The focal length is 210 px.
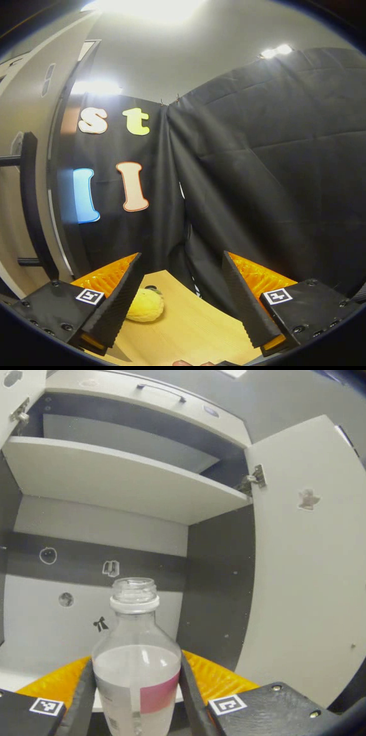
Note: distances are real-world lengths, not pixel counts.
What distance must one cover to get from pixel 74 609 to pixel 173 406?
0.604 meters

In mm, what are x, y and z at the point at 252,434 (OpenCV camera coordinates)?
(218, -357, 451)

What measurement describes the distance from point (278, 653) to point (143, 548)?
0.448m

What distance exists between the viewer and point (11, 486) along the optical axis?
296 mm

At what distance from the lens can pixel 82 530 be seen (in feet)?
1.560

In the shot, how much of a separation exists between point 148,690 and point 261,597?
1.073 feet

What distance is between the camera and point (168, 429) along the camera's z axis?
0.392 metres

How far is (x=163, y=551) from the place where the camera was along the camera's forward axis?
590mm

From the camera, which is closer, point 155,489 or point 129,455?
point 129,455

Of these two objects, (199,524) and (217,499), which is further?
(199,524)

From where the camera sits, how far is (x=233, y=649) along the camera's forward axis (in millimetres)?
397

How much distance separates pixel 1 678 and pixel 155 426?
0.686 m

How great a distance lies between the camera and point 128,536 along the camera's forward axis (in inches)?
21.18

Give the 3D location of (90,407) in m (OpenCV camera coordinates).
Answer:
(-0.166, -0.354, 0.291)

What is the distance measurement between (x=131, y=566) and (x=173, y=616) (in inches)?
8.73

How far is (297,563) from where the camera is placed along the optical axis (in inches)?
12.52

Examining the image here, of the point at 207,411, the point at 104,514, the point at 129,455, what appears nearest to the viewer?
the point at 129,455

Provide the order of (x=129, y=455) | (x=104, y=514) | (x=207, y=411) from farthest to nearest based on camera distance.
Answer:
(x=104, y=514), (x=207, y=411), (x=129, y=455)

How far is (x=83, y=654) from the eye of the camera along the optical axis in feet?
1.458

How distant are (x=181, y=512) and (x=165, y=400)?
32.8 cm

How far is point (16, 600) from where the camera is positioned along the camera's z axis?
0.368 metres

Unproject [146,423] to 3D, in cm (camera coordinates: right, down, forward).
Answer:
(-6.0, -33.2, 36.6)

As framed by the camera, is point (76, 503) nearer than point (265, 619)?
No
